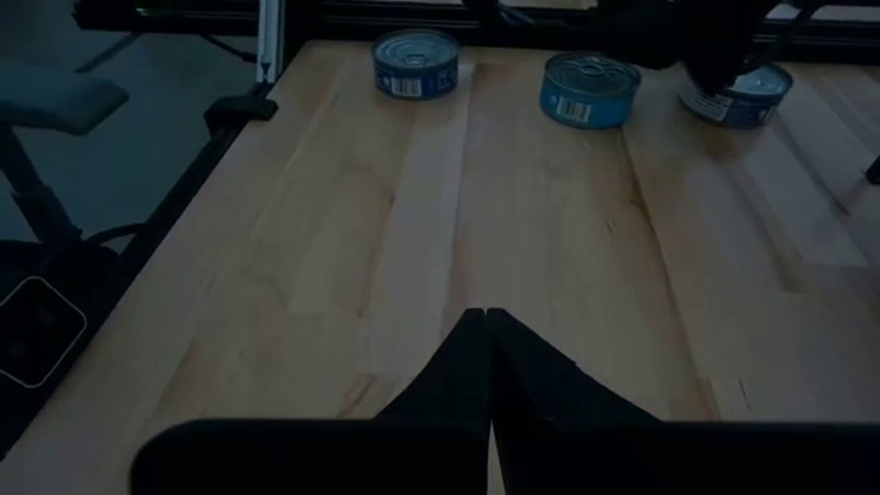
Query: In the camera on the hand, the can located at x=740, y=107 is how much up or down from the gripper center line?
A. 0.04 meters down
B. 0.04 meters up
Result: B.
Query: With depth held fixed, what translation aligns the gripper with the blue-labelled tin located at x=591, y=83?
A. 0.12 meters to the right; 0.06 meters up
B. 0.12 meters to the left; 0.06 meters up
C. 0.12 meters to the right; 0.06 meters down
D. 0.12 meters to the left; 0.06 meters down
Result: A.
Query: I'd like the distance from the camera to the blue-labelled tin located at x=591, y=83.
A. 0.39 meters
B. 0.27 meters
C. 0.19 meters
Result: A.
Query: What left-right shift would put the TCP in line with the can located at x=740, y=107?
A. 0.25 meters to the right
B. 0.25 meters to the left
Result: A.
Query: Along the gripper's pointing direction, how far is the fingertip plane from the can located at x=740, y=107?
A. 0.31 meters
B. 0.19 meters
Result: A.
